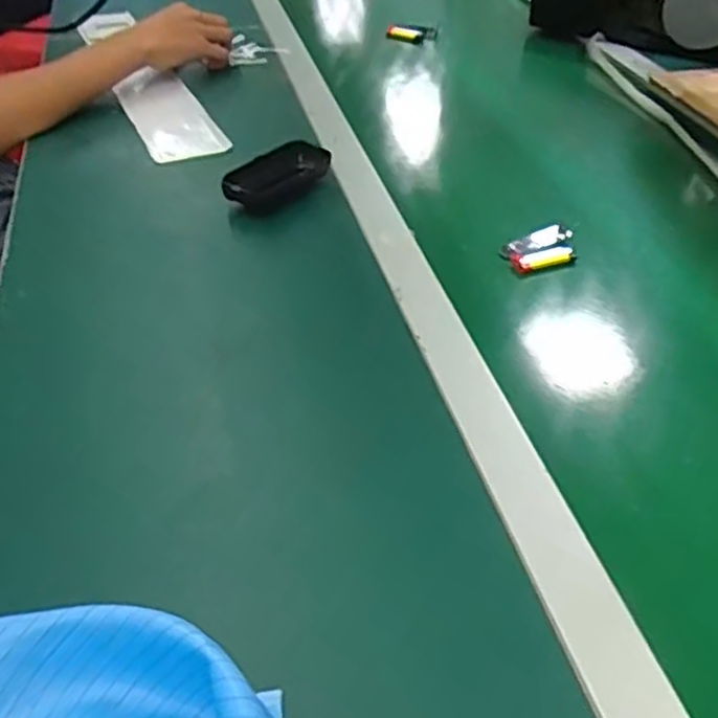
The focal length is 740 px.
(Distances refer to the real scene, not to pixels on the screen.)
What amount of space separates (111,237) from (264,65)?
41.8 cm

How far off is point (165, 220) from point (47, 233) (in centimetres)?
9.9

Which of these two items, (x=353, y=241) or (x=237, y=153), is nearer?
(x=353, y=241)

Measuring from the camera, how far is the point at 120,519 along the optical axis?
0.626m

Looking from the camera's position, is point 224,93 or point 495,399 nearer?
point 495,399

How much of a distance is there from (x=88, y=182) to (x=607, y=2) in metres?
0.769

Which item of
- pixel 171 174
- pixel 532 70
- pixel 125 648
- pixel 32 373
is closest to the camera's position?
pixel 125 648

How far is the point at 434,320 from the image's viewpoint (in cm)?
54.6

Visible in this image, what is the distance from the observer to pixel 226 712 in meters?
0.212

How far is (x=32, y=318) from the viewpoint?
0.565 m

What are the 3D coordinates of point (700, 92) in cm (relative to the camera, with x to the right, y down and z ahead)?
(41.2, -32.1, 88.8)

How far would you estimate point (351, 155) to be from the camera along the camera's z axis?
0.747 meters

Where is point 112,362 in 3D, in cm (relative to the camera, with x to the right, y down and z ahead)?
(-20.2, 0.3, 60.4)

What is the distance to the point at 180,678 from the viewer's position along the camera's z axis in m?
0.237

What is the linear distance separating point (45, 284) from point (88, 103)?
33.7cm

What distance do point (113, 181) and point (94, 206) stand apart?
46mm

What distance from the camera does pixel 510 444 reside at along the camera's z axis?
0.460 meters

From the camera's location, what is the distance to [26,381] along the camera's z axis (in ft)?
1.948

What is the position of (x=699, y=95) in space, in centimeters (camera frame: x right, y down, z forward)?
(40.9, -31.6, 88.4)

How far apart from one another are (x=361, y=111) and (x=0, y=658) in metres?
2.392

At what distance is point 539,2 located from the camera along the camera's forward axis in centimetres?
108.9

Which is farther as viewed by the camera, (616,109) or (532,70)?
(532,70)

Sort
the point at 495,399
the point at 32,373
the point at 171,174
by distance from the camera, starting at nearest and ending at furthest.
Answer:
the point at 495,399 → the point at 32,373 → the point at 171,174
